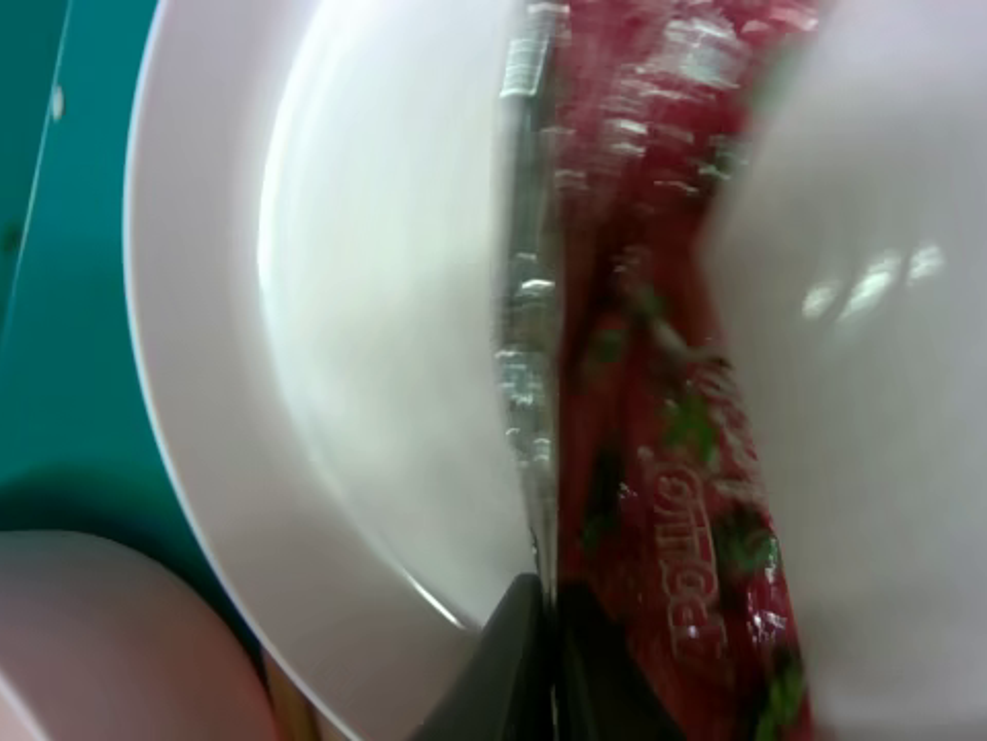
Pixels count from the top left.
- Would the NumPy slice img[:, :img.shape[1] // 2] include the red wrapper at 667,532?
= no
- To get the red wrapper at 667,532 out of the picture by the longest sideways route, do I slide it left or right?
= left
